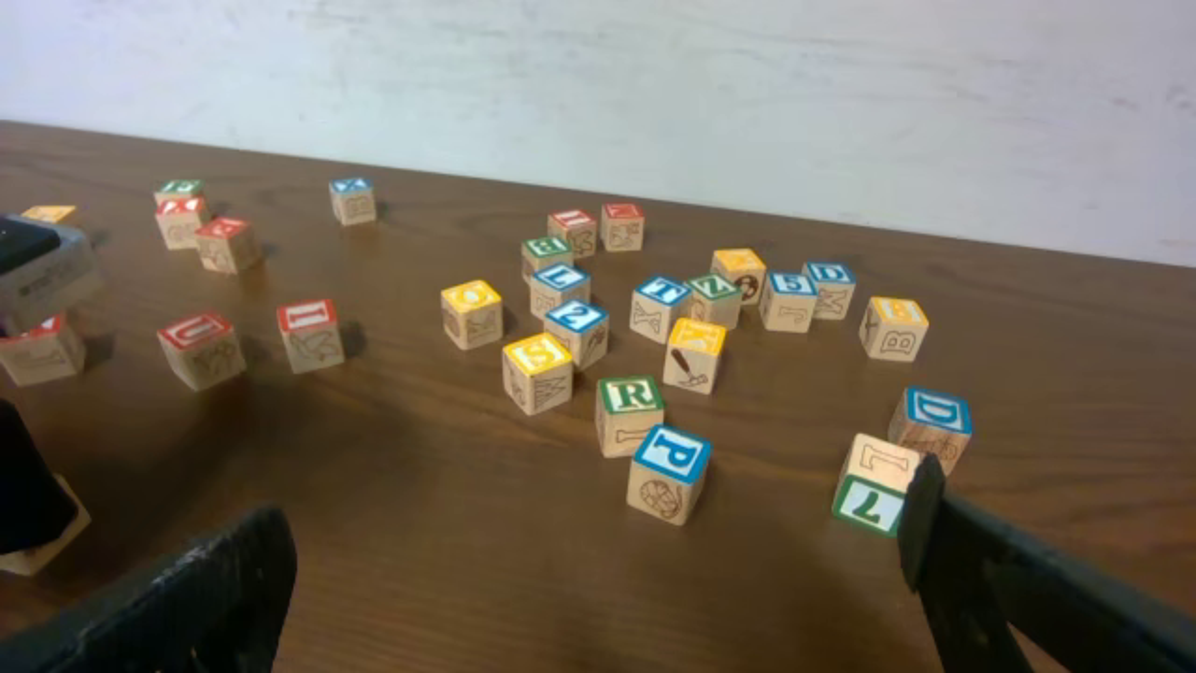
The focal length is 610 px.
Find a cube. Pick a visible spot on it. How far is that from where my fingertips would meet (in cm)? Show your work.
Where the fingertips would meet: at (590, 556), depth ~ 9.5 cm
Cube: at (666, 479), depth ~ 27.2 cm
Ahead = object depth - fingertip depth = 27.2 - 9.5 = 17.7 cm
Right of the fingertips ~ 3.4 cm
Down from the fingertips ~ 3.1 cm
Distance = sqrt(ahead**2 + right**2 + down**2) = sqrt(17.7**2 + 3.4**2 + 3.1**2) = 18.3 cm
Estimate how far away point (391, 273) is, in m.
0.462
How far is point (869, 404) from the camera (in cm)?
36.5
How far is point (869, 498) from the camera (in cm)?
28.1
